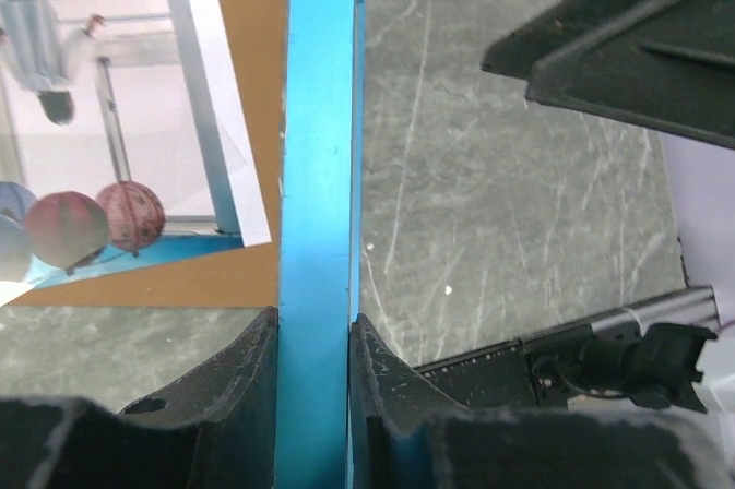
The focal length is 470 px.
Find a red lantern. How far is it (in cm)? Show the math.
Location: (132, 206)
Opposite edges: (122, 181), (144, 246)
Span in pixels = sqrt((144 - 122)^2 + (246 - 181)^2) = 69 px
Real span ≈ 5.8 cm
Distance from the camera = focal length * real span / span in pixels = 470 * 5.8 / 69 = 39.5 cm
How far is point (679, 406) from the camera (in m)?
0.473
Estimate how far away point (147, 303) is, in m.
0.400
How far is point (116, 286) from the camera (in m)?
0.391
